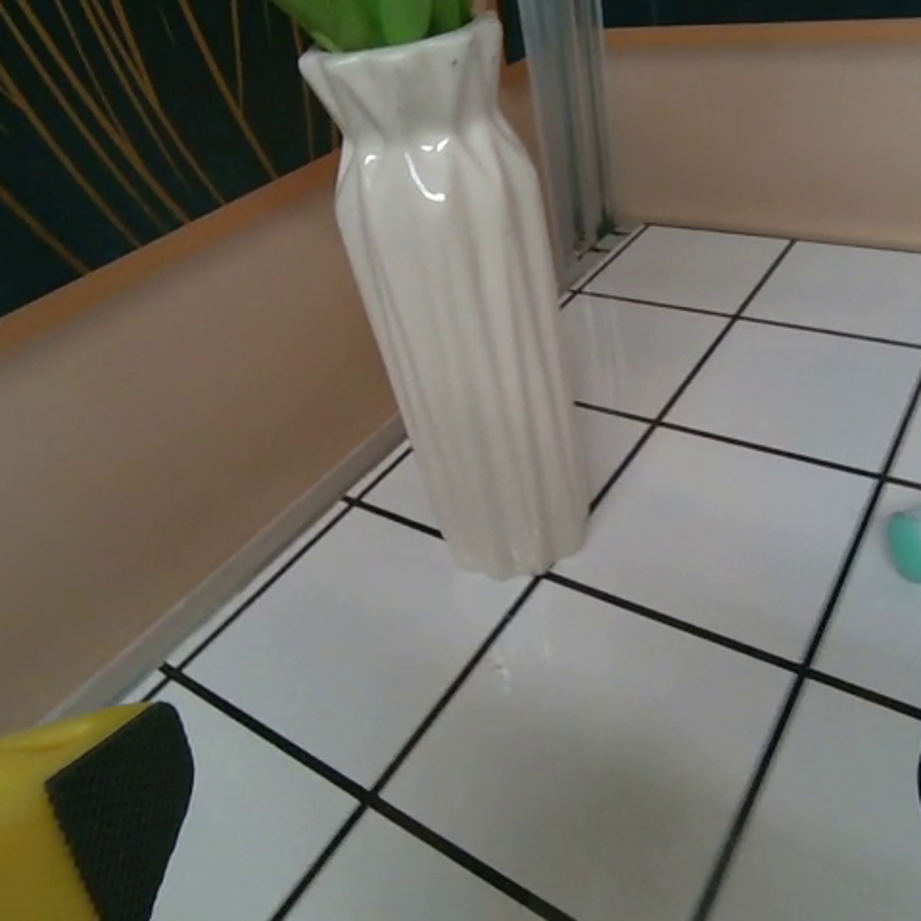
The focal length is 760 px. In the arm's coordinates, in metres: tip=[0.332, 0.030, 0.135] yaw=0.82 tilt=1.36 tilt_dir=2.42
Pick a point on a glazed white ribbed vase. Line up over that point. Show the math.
Glazed white ribbed vase: at (451, 288)
Where the gripper would land: below the image
Error right in the image ≈ -0.028 m
Error up in the image ≈ 0.142 m
Image right, in the arm's axes = (cos(yaw), sin(yaw)) = (cos(0.82), sin(0.82)) = (0.682, 0.731)
Image up, in the arm's axes = (-sin(yaw), cos(yaw)) = (-0.731, 0.682)
Move = error right · image right + error up · image up = -0.028 · (0.682, 0.731) + 0.142 · (-0.731, 0.682) = (-0.123, 0.076) m
Goal = tip + move = (0.332, 0.030) + (-0.123, 0.076) = (0.209, 0.106) m
Distance to move = √((-0.123)² + 0.076²) = 0.145 m
Lined up already (within 0.02 m)? 0.145 ≥ 0.02, so no
